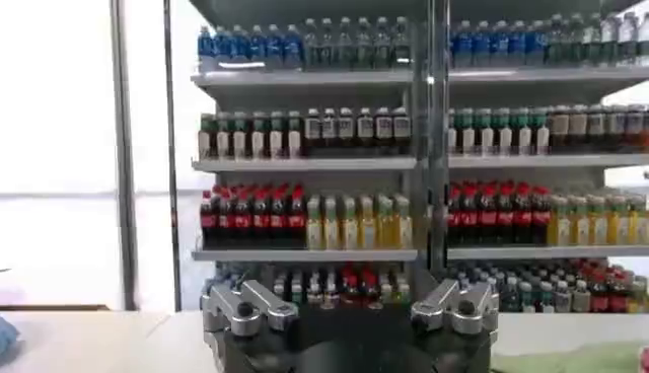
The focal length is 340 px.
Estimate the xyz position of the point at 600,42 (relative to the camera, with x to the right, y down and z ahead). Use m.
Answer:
(1.097, -0.593, 1.325)

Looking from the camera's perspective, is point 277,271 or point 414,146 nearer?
point 414,146

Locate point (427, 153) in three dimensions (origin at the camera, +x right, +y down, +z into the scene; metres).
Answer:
(0.376, -0.138, 1.236)

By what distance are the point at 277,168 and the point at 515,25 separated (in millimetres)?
1137

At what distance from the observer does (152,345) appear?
0.509m

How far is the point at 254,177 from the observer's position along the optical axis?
1.625 metres

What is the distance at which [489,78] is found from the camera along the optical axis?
134.4cm

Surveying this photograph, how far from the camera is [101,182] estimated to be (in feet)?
6.348

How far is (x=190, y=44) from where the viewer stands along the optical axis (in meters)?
1.741

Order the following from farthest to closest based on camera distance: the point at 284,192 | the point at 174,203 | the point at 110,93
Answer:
the point at 110,93 > the point at 284,192 > the point at 174,203

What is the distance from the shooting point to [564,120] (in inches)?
52.17

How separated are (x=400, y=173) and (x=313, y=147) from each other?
18.90 inches

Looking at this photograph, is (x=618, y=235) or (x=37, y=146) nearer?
(x=618, y=235)

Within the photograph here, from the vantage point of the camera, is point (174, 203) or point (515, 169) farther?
point (515, 169)

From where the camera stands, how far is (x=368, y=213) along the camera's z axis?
1331 mm

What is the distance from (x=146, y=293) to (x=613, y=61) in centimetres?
258.2

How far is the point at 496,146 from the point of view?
1347 mm

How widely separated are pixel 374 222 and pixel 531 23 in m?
1.046

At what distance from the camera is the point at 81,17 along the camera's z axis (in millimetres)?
1857

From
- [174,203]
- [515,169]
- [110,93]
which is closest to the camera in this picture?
[174,203]

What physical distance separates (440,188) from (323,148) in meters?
0.480

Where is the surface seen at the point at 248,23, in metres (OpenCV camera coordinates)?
(-0.356, -0.776, 1.546)

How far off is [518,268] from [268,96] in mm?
1393
